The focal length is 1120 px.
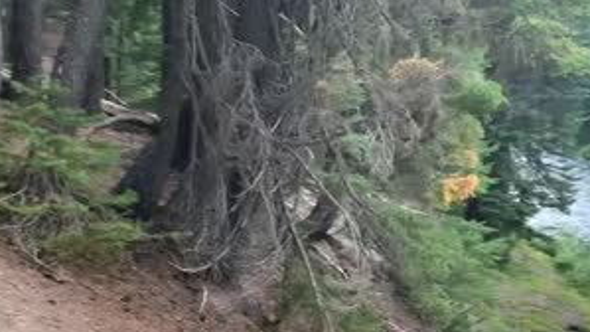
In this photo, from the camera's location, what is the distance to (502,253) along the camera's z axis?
69.5 ft

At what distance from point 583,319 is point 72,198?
602 inches

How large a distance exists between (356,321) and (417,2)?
341 centimetres

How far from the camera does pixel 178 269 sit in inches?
463

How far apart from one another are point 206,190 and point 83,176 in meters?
1.58

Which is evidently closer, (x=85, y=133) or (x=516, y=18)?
(x=516, y=18)

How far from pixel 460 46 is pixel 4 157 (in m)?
5.13

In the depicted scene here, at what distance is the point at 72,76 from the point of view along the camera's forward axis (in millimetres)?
12236

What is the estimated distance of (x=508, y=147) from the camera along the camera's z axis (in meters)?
22.1

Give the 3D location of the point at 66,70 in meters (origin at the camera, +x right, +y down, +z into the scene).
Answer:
(-2.51, -1.05, 12.33)

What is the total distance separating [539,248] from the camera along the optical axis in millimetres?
25749

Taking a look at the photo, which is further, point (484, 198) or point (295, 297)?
point (484, 198)

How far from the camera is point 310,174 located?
11.2 m

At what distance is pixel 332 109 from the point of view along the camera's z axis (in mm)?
11455

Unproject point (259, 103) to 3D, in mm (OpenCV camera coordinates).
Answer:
(-369, -641, 11643)

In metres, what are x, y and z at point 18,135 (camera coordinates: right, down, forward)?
(-2.72, -0.30, 11.04)

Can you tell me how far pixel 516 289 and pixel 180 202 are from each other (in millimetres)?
13206

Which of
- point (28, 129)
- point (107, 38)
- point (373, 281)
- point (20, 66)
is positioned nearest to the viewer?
point (28, 129)

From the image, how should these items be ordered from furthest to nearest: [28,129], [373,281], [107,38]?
[107,38], [373,281], [28,129]

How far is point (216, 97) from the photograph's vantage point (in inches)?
451

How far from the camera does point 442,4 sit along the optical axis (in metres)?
12.0

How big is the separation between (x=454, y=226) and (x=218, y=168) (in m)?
4.91

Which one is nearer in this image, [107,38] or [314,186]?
[314,186]
